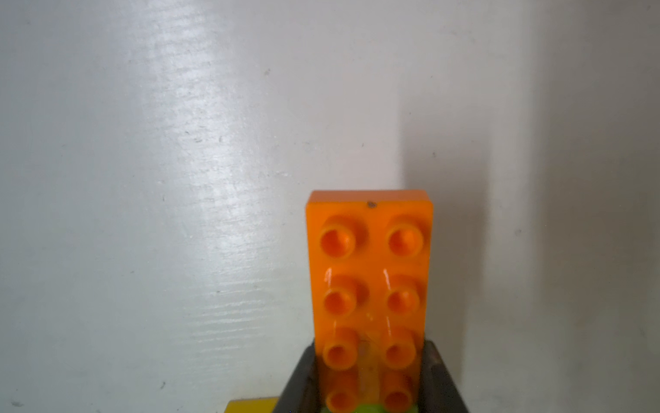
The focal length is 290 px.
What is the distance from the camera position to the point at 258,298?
155 mm

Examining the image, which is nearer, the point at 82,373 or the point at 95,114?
the point at 95,114

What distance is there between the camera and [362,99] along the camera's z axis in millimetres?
123

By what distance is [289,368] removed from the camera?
6.61 inches

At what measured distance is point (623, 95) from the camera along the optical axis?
0.114 m

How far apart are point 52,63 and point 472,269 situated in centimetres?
20.2

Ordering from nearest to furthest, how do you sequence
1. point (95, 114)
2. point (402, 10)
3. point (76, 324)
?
point (402, 10)
point (95, 114)
point (76, 324)

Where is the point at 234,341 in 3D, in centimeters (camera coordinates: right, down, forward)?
(-5.0, 6.7, 16.4)

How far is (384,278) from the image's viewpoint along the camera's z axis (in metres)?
0.079

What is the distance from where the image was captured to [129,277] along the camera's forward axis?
155mm

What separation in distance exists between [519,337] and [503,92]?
12.5 centimetres

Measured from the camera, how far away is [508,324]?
0.501 feet

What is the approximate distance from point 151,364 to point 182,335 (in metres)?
0.026

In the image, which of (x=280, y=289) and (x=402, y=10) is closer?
(x=402, y=10)

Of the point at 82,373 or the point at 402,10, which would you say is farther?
the point at 82,373

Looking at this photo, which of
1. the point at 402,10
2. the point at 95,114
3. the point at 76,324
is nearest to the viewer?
the point at 402,10

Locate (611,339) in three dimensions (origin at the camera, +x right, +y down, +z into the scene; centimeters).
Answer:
(16.2, 7.1, 15.2)

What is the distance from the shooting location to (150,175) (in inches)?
5.47

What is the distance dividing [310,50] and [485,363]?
179 mm

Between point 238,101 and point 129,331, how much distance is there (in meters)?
0.126

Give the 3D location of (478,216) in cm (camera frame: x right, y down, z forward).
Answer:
(7.3, 0.4, 13.5)

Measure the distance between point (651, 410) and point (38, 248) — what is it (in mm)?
354

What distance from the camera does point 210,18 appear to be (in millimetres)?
118
